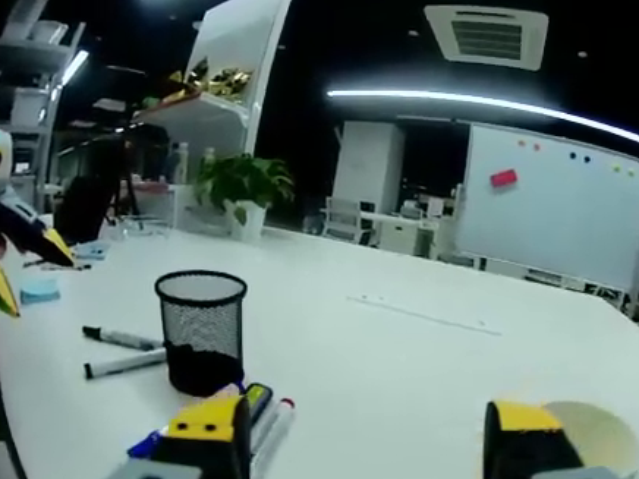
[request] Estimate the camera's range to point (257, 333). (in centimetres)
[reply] 39.4
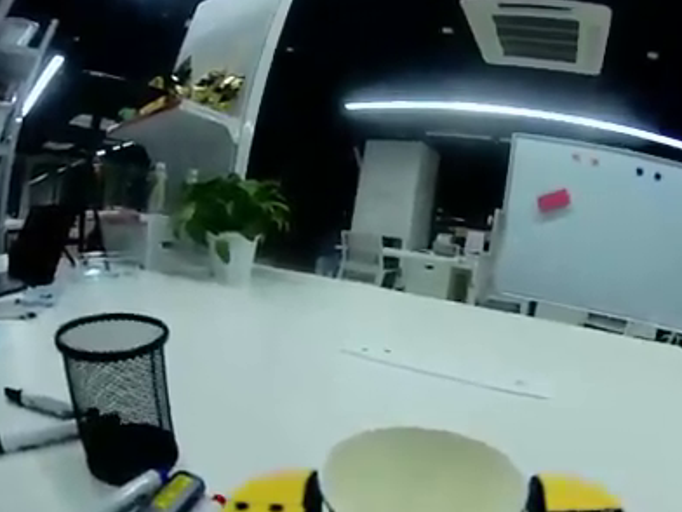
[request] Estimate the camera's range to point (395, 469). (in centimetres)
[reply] 10.6
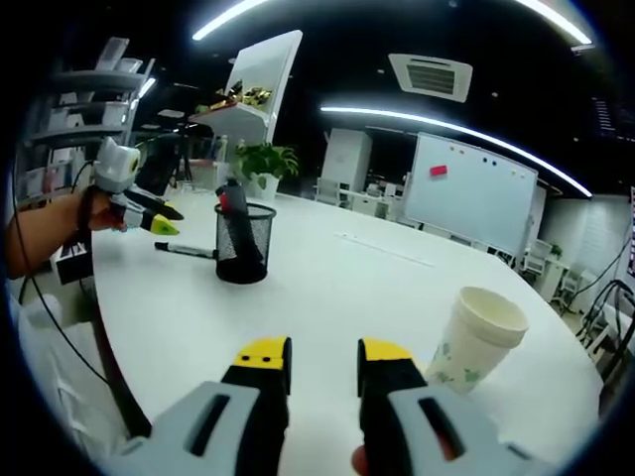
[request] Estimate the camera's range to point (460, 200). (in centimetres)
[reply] 110.0
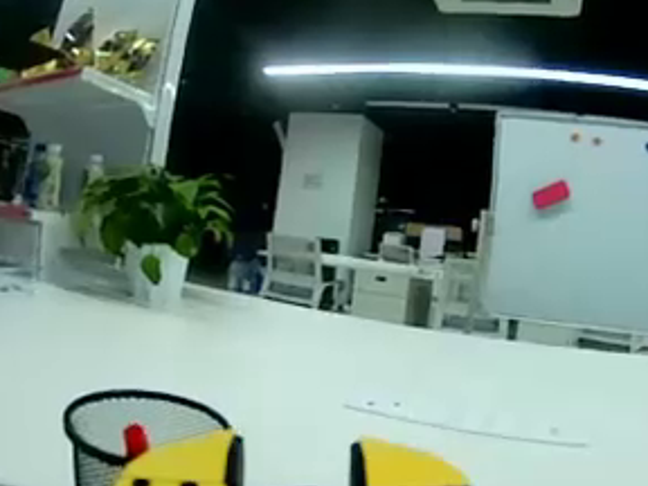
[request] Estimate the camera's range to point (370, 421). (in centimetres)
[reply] 50.5
